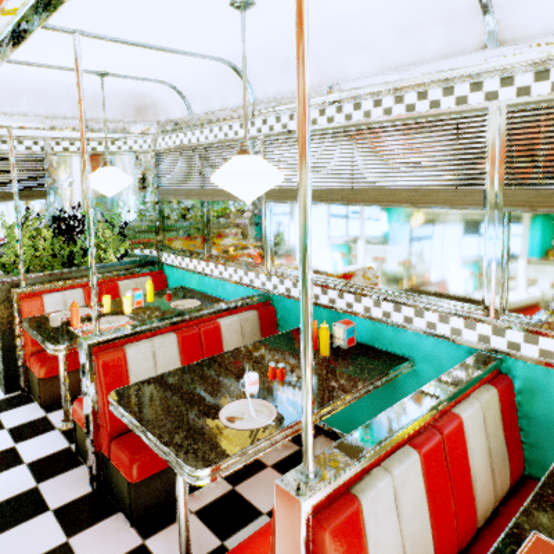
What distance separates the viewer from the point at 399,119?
9.12 ft

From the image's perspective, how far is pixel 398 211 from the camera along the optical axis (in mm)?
2998

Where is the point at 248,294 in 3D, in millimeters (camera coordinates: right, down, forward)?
(-276, 143, 4337)

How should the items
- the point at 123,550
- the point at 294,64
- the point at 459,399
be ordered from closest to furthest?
the point at 459,399, the point at 123,550, the point at 294,64

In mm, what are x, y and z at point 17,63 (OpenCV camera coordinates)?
(-2039, -1687, 3286)

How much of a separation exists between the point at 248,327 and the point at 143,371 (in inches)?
38.3

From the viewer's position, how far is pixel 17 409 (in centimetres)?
440

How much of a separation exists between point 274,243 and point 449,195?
1.72 m

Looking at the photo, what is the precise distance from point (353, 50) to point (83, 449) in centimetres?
352

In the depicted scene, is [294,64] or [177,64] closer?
[294,64]

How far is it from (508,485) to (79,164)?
18.0 ft

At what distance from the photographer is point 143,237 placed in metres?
5.77

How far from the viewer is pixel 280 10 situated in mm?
2411

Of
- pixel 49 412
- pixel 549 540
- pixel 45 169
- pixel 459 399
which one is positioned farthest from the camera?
pixel 45 169

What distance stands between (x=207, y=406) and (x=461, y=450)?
1.30 m

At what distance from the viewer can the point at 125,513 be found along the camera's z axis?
3.03 meters

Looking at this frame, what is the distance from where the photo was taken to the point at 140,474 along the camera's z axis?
2893mm

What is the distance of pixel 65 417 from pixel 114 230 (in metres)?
2.25

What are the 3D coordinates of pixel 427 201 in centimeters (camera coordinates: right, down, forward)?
(94, -49, 275)

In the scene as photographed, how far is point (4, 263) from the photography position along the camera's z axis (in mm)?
4829

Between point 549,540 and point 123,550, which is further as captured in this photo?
point 123,550

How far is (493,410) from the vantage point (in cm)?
243

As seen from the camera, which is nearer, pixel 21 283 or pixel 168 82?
pixel 168 82
